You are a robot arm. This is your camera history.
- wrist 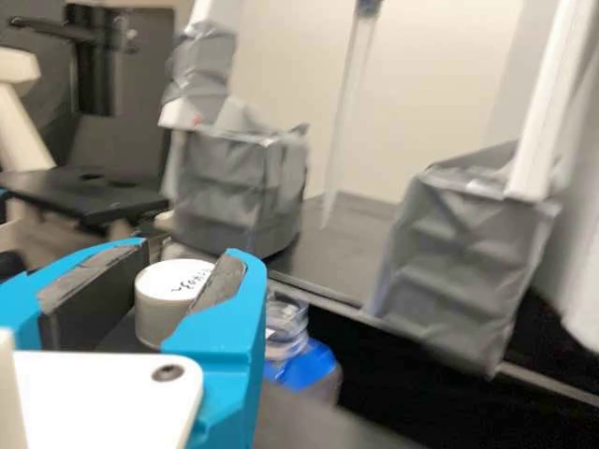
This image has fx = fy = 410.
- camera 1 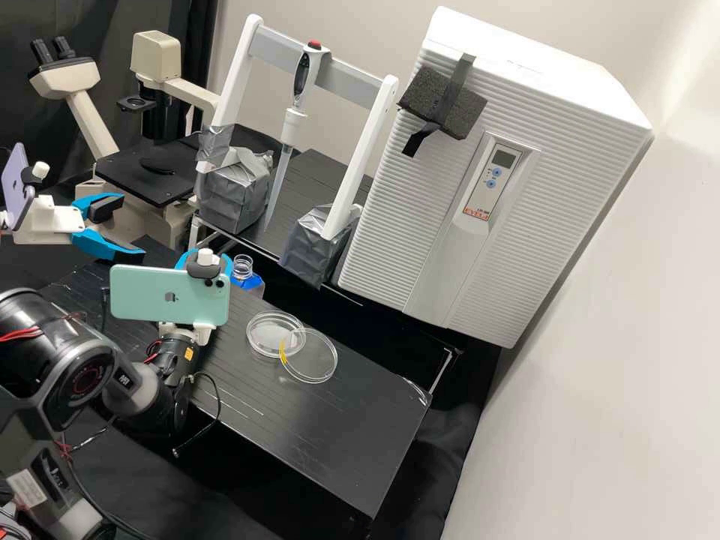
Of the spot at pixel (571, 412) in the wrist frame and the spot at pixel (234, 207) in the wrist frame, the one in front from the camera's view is the spot at pixel (571, 412) in the wrist frame.
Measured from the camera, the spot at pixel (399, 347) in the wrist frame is 32.1 centimeters away.
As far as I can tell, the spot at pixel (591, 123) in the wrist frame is 27.5 centimeters from the camera.
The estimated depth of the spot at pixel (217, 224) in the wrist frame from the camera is 36.8 centimeters.
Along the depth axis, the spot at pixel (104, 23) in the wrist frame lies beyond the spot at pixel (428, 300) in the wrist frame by 14.2 centimeters.
